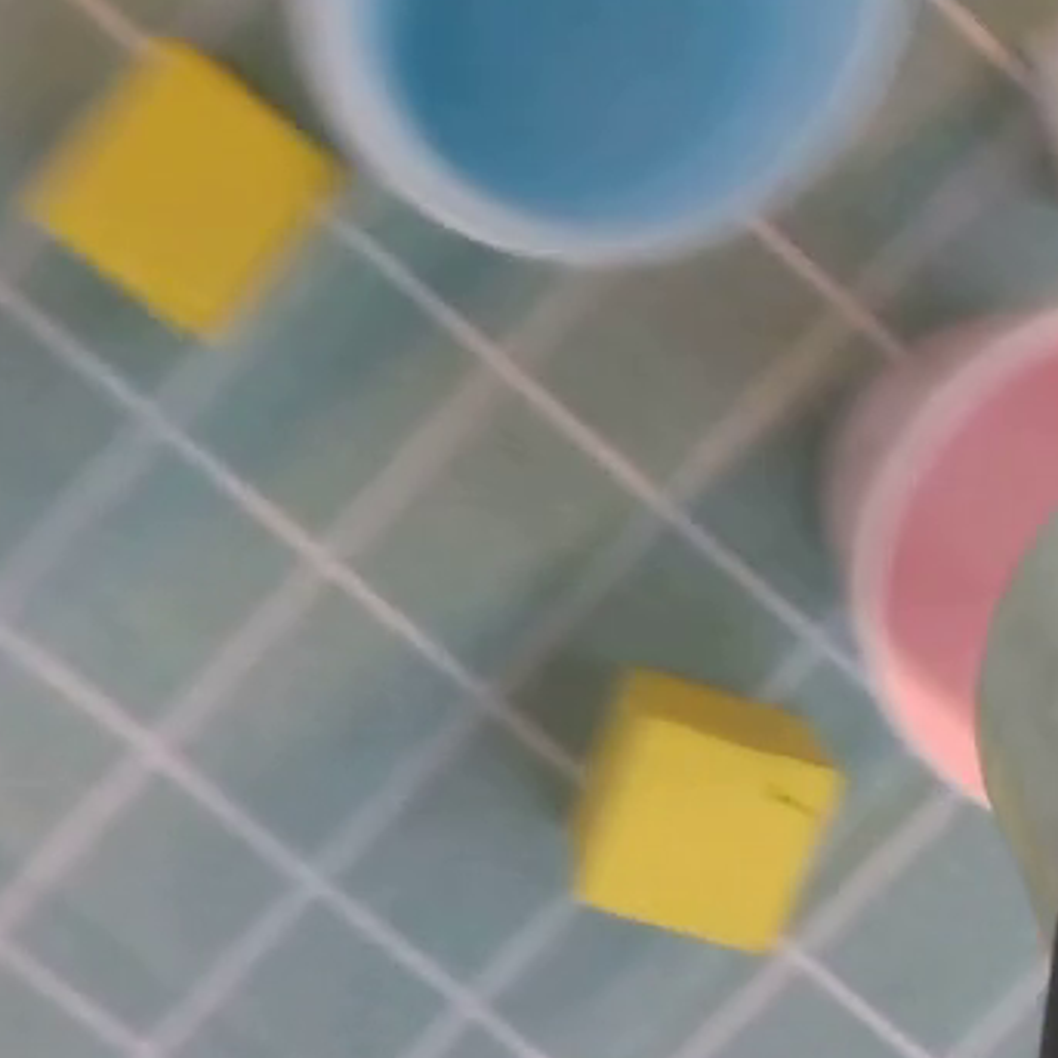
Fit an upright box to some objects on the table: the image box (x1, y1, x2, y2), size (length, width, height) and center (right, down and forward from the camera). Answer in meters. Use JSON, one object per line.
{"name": "yellow cube", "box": [574, 672, 842, 950], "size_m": [0.039, 0.038, 0.037], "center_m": [0.029, 0.047, 0.332]}

